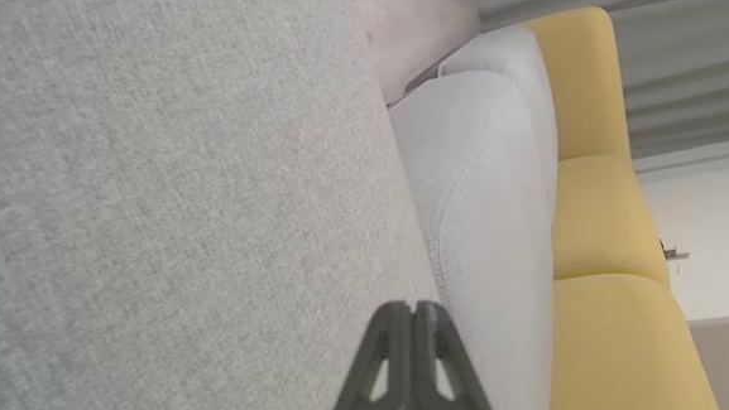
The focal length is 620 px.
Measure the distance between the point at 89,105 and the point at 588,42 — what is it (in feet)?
9.190

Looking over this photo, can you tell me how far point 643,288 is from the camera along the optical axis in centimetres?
155.4

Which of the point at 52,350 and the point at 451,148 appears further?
the point at 451,148

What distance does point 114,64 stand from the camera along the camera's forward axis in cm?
17.1

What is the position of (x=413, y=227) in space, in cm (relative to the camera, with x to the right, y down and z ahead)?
(3.3, 1.5, 41.5)

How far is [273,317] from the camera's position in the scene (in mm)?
210

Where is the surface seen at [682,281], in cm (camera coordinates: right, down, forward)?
(112.5, 26.9, 209.7)

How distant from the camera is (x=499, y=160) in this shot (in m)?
0.979

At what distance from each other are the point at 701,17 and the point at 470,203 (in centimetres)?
315.0

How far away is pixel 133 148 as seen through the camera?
0.170 m

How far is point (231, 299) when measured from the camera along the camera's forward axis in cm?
19.1

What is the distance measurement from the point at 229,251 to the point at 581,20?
279.3cm

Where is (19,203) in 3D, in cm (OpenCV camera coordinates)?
(-7.3, 0.0, 13.6)

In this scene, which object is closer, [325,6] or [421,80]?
[325,6]

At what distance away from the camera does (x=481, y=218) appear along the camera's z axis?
756 mm

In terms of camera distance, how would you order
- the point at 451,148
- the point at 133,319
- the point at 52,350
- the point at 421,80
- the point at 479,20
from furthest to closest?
the point at 479,20, the point at 421,80, the point at 451,148, the point at 133,319, the point at 52,350

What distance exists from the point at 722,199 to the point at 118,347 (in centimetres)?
303.1

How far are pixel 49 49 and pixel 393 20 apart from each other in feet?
5.756

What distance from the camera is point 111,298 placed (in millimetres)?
151

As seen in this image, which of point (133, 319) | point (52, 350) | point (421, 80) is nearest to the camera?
point (52, 350)

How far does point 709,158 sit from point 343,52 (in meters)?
3.471

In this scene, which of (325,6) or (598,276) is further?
(598,276)

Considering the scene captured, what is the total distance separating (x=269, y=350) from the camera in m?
0.204
